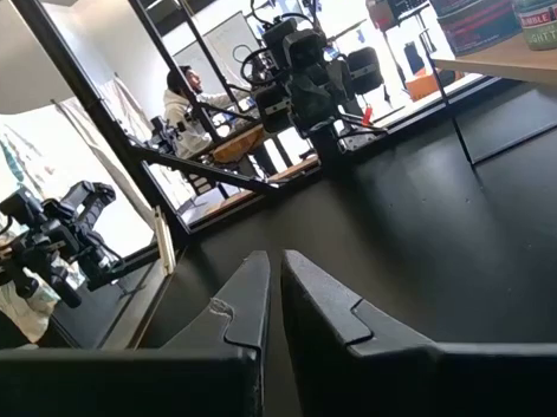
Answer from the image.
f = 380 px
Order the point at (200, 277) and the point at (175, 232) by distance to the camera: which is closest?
the point at (200, 277)
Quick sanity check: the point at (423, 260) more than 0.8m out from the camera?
no
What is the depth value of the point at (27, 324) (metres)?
2.314m
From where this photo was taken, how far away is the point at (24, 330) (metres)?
2.310m
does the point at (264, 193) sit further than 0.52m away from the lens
yes
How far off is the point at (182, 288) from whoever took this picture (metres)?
0.635m
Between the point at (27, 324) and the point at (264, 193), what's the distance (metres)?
2.318m
